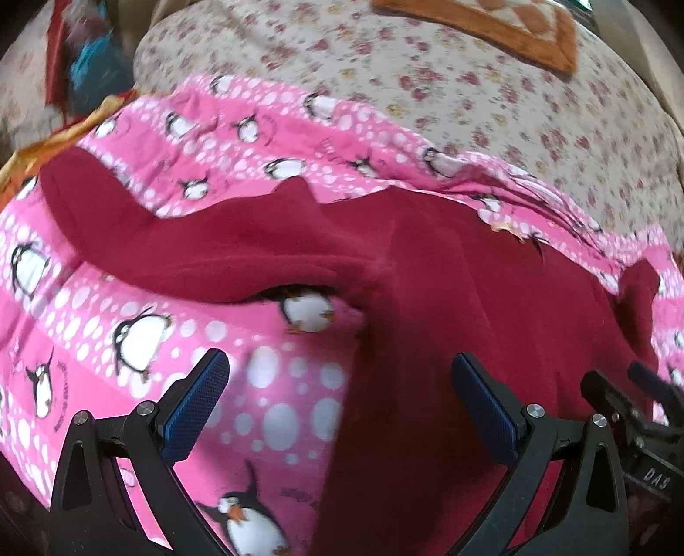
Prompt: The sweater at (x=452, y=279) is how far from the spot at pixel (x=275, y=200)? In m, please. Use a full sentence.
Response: From the spot at pixel (x=275, y=200) to the sweater at (x=452, y=279) it is 0.136 m.

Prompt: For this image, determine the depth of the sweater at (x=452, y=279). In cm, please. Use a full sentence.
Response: The sweater at (x=452, y=279) lies at roughly 16.6 cm from the camera.

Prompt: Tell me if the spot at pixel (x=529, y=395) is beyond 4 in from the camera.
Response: yep

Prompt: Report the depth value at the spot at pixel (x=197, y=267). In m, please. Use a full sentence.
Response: From the viewpoint of this photo, the spot at pixel (x=197, y=267) is 0.149 m away.

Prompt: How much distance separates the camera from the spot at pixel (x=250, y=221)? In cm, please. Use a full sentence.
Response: The spot at pixel (x=250, y=221) lies at roughly 18.3 cm from the camera.

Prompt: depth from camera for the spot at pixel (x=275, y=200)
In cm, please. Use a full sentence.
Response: The depth of the spot at pixel (x=275, y=200) is 18.8 cm.

